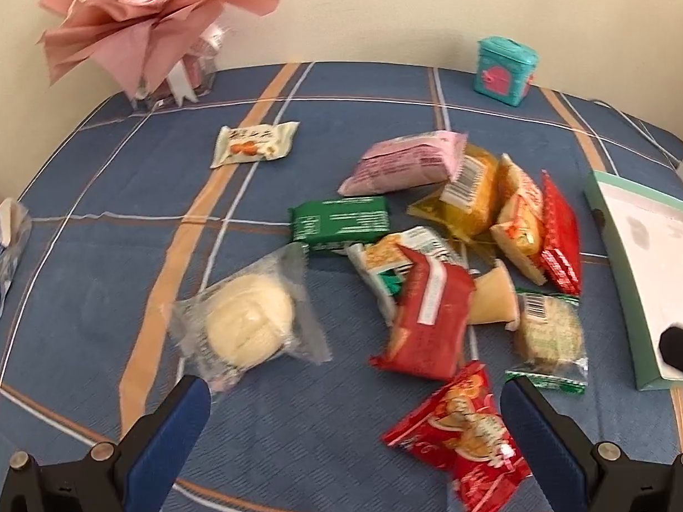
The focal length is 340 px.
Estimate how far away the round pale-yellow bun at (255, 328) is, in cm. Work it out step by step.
Physical size ~ 4.9 cm
Edge pixels: (225, 285), (273, 354)
Apparent size = sqrt((273 - 225)**2 + (354 - 285)**2) = 84 px
Depth = focal length * physical size / apparent size = 340 * 4.9 / 84 = 19.8 cm
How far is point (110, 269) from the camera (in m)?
0.256
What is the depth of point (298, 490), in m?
0.168
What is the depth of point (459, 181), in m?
0.244
